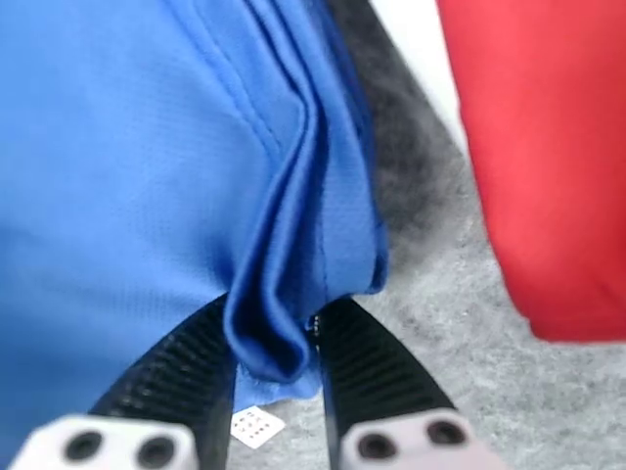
depth separation the surface at (148,386) to the surface at (154,311):
48 mm
range the surface at (154,311) to the surface at (148,386):
51 mm
estimated depth of the surface at (347,384):
93 mm
the surface at (249,301) depth:
118 mm
the surface at (224,268)-the surface at (395,342) closer to camera:
the surface at (395,342)
